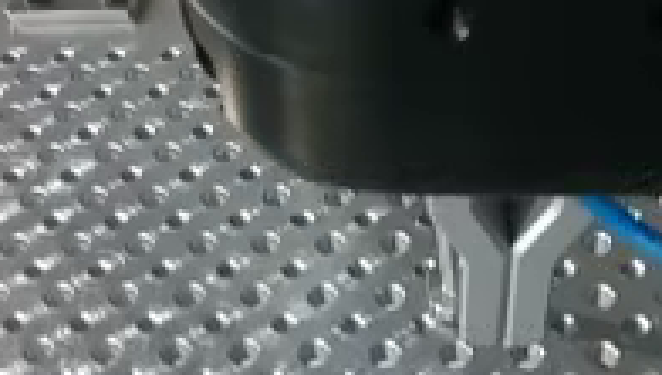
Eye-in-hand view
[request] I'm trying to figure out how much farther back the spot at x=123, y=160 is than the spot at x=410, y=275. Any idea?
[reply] about 52 mm
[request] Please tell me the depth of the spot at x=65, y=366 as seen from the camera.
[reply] about 297 mm
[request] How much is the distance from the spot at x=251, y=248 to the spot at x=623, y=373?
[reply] about 118 mm
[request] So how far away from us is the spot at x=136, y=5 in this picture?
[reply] about 407 mm
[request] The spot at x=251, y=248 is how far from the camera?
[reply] about 317 mm
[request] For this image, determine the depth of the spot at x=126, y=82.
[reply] about 379 mm
